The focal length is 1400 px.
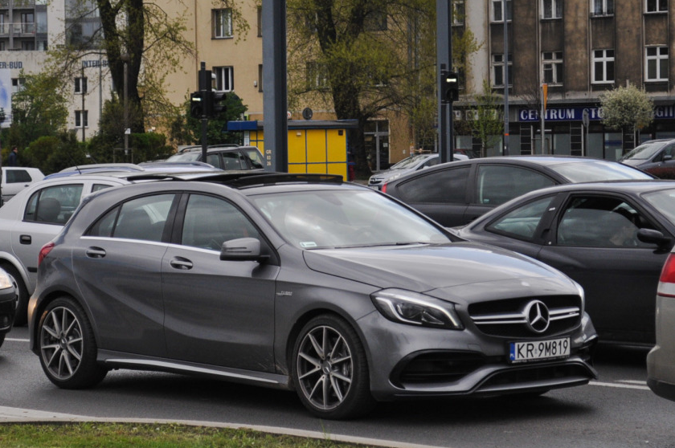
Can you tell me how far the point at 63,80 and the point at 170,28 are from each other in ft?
13.1

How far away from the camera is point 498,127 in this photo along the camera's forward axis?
60290mm

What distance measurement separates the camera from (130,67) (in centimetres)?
4684

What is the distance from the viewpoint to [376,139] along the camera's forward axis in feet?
259

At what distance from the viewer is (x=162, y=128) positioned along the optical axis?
7372 cm

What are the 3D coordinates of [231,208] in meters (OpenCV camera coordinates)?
(-0.75, -0.11, 9.98)

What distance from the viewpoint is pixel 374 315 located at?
28.6 ft

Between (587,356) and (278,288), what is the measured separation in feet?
6.82

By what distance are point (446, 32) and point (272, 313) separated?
68.5 ft

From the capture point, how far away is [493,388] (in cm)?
869

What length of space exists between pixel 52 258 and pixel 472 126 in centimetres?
5659

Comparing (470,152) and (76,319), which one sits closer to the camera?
(76,319)

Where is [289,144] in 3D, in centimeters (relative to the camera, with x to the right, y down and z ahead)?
(-151, -252, 4427)

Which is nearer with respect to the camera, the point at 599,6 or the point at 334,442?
the point at 334,442

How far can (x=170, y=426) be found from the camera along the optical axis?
838 centimetres

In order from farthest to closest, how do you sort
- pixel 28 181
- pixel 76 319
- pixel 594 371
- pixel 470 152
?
pixel 470 152 → pixel 28 181 → pixel 76 319 → pixel 594 371

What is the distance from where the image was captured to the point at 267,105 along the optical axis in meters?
21.9

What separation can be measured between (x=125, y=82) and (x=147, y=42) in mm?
2376

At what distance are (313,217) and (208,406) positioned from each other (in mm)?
1528

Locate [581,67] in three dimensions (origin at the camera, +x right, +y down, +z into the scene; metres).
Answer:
(12.08, -7.78, 70.38)

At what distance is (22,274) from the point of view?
15.6m

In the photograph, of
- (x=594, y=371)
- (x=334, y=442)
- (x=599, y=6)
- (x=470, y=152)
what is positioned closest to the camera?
(x=334, y=442)

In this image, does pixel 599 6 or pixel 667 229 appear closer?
pixel 667 229
